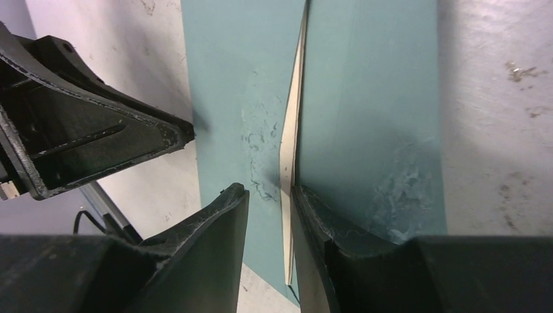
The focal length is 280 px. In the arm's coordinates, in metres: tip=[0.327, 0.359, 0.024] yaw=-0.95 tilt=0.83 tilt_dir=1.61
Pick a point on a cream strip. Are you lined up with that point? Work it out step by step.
Cream strip: pixel (289, 162)
Where the gripper would land if it went straight down: (282, 182)
Offset right in the image: about 0.005 m
Offset up in the image: about 0.015 m
Image right, in the arm's axes = (cos(yaw), sin(yaw)) = (cos(-0.95), sin(-0.95)) = (0.582, -0.813)
Image up, in the arm's axes = (-sin(yaw), cos(yaw)) = (0.813, 0.582)
Move = offset right * image right + offset up * image up = 0.005 * (0.582, -0.813) + 0.015 * (0.813, 0.582) = (0.015, 0.005) m
Goal = tip + move = (0.327, 0.359) + (0.015, 0.005) = (0.342, 0.364) m
Length of the move = sqrt(0.015^2 + 0.005^2) = 0.016 m
Lined up (within 0.02 m)? 0.016 < 0.02, so yes
